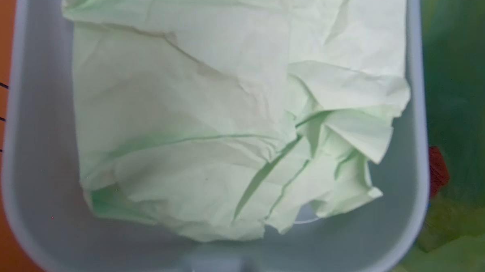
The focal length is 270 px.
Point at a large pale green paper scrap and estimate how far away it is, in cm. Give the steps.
Location: (220, 74)
Edge pixels: (73, 63), (404, 63)
Span in the image = 404 − 73 = 331 px
Real span ≈ 10.8 cm
Distance = focal length × real span / span in the image = 270 × 10.8 / 331 = 8.8 cm
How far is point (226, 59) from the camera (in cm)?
8.2
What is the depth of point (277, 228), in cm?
9.0
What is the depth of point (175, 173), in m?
0.084
